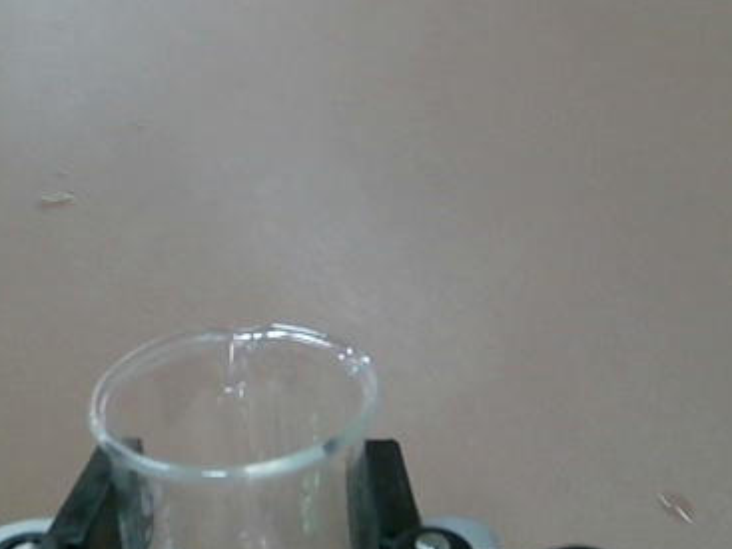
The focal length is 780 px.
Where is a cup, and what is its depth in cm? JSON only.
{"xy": [228, 430], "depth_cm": 16.8}
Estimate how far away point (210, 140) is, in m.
0.458
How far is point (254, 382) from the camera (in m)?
0.168
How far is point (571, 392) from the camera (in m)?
0.279
